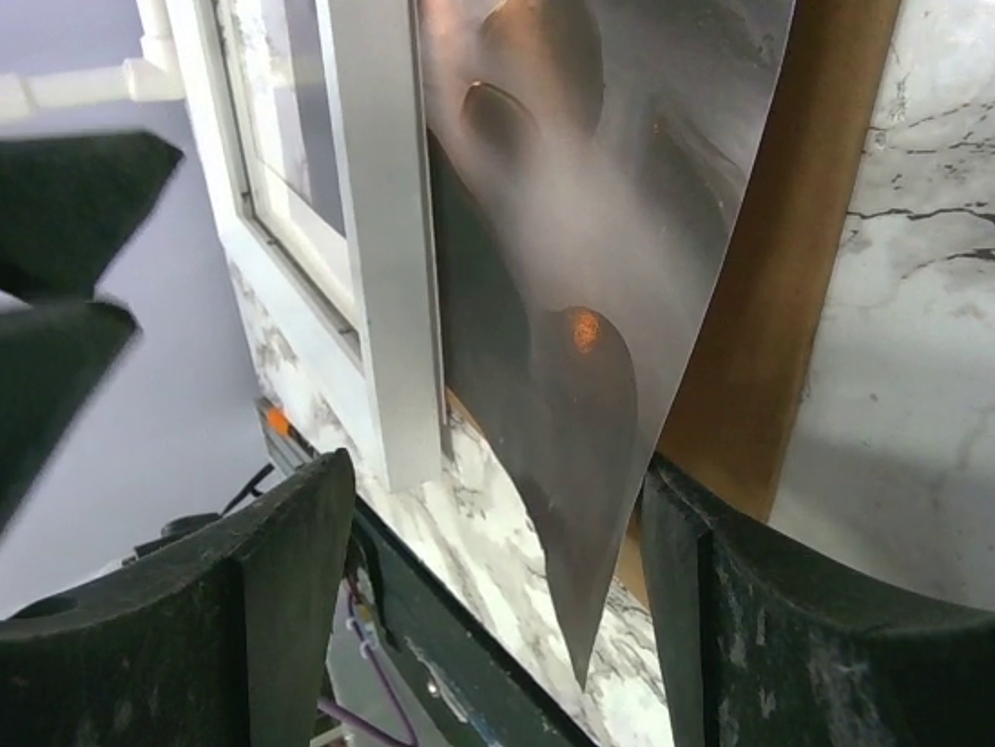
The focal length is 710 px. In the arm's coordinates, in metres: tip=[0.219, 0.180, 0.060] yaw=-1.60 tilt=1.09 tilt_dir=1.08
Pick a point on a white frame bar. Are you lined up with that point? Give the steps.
White frame bar: pixel (381, 390)
Spot straight below the gripper: (622, 421)
Gap right in the image ≈ -0.122 m
Gap up in the image ≈ -0.041 m (measured in the arm's xy plane; from this camera angle, the point appears above the landing spot)
Image right, in the arm's axes = (cos(yaw), sin(yaw)) = (cos(-1.60), sin(-1.60)) = (-0.029, -1.000)
Image up, in the arm's axes = (-sin(yaw), cos(yaw)) = (1.000, -0.029)
Move = gap right * image right + gap up * image up = -0.122 * (-0.029, -1.000) + (-0.041) * (1.000, -0.029) = (-0.037, 0.123) m
Goal = tip + move = (0.219, 0.180) + (-0.037, 0.123) = (0.182, 0.303) m
Length of the move = sqrt((-0.037)^2 + 0.123^2) = 0.128 m
Lined up (within 0.02 m)? 0.128 >= 0.02, so no
